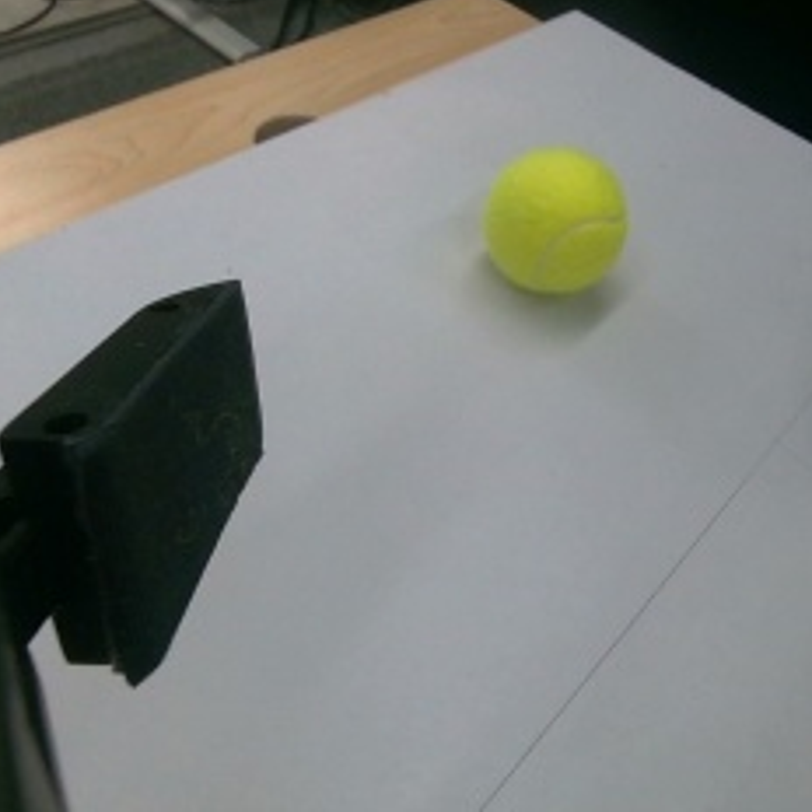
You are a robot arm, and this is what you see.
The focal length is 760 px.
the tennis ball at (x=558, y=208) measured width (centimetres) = 6.2
